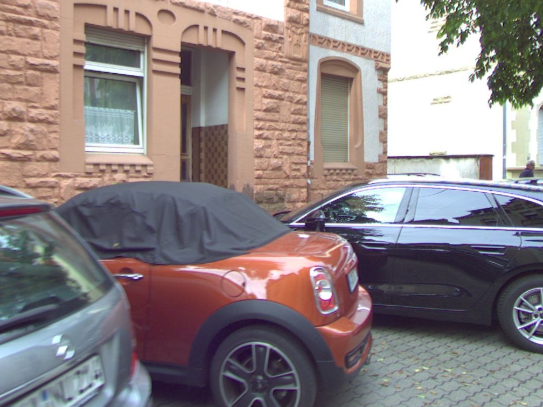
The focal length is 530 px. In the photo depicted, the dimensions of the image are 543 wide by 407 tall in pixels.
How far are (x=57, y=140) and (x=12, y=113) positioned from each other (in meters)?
0.77

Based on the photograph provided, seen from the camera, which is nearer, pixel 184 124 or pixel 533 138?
pixel 184 124

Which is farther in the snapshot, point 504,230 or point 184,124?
point 184,124

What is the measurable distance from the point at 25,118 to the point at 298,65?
579 centimetres

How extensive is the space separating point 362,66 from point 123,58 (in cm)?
622

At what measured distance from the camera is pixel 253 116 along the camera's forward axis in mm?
10161

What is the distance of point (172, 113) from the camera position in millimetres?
8828

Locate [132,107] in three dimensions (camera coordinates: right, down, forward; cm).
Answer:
(-241, -160, 898)

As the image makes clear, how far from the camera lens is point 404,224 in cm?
526

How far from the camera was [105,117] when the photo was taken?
8.44 m

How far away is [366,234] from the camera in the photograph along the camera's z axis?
532 cm

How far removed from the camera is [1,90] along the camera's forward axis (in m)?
6.83

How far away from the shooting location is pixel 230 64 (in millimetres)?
9954

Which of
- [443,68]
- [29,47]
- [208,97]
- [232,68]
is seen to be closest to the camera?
[29,47]

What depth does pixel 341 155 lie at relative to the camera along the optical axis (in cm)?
1275

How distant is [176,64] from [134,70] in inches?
80.2

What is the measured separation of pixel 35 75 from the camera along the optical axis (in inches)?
281

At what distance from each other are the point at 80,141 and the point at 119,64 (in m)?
1.51

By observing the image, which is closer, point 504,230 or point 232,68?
point 504,230

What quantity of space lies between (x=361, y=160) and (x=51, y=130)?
25.1 ft

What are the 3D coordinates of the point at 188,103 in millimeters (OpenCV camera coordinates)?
(-1712, -1986, 10785)

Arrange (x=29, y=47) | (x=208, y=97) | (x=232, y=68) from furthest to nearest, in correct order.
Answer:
(x=208, y=97) > (x=232, y=68) > (x=29, y=47)

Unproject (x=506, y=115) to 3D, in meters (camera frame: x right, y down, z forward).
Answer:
(8.12, -3.00, 19.88)
